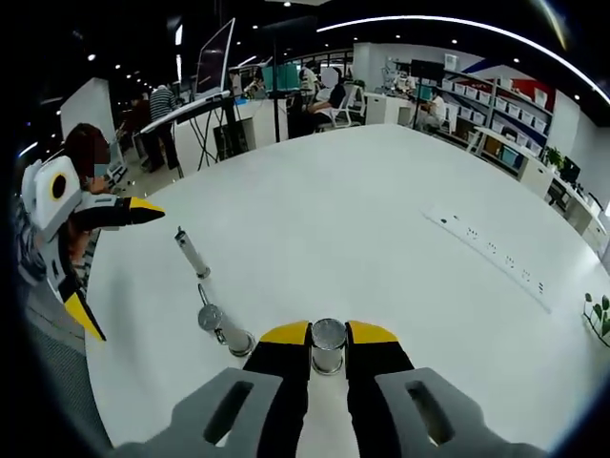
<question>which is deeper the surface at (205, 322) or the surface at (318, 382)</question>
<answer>The surface at (318, 382)</answer>
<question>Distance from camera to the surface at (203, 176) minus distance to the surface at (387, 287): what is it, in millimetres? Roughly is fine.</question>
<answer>205 millimetres</answer>
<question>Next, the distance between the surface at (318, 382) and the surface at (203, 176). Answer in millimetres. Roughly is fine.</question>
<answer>453 millimetres</answer>
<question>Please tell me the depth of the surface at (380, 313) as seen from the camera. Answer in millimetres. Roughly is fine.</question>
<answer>175 millimetres</answer>
